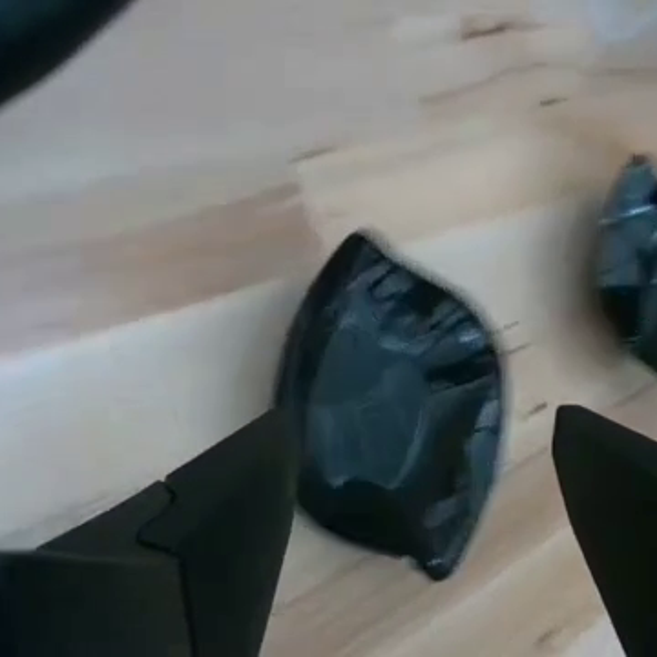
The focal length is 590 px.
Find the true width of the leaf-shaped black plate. approximately 0.078 metres
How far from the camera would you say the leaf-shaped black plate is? approximately 0.186 metres
